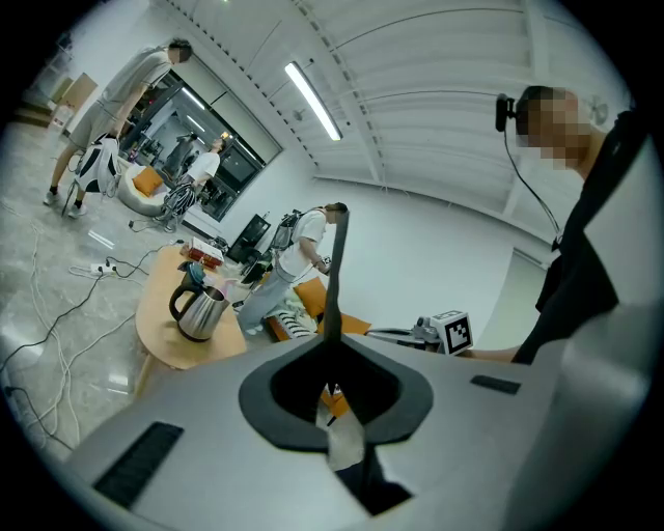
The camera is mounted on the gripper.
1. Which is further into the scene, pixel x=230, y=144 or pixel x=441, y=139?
pixel x=230, y=144
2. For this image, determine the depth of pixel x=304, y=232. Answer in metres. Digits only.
1.32
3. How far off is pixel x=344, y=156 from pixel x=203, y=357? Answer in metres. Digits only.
3.24
